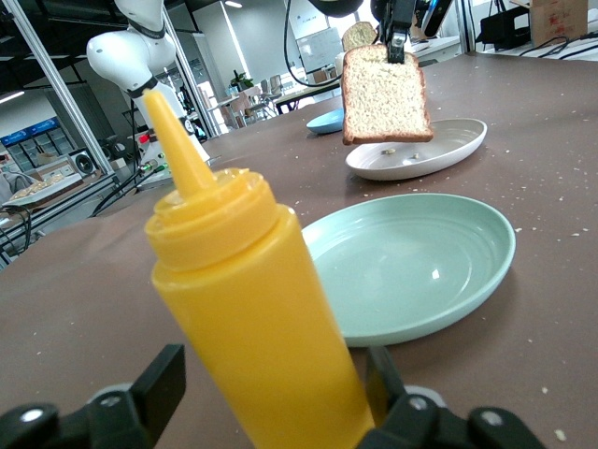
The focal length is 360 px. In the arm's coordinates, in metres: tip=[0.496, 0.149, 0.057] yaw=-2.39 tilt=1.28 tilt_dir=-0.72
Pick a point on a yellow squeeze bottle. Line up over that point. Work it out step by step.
Yellow squeeze bottle: at (252, 309)
Spot straight below the gripper: (320, 444)
Gap right in the picture ≈ 0.017 m (measured in the arm's xy plane; from this camera angle, the point appears left of the landing spot)
Gap up in the picture ≈ -0.046 m (measured in the arm's xy plane; from this camera angle, the point appears above the landing spot)
Picture right, in the arm's axes = (cos(yaw), sin(yaw)) = (cos(-2.39), sin(-2.39)) = (-0.731, -0.683)
Picture up, in the arm's axes = (-sin(yaw), cos(yaw)) = (0.683, -0.731)
Move = gap right * picture right + gap up * picture up = 0.017 * (-0.731, -0.683) + (-0.046) * (0.683, -0.731) = (-0.044, 0.022) m
Goal = tip + move = (0.496, 0.149) + (-0.044, 0.022) = (0.452, 0.171) m
Distance to move = sqrt((-0.044)^2 + 0.022^2) = 0.049 m
Lined up before moving (within 0.02 m)? 0.049 >= 0.02, so no
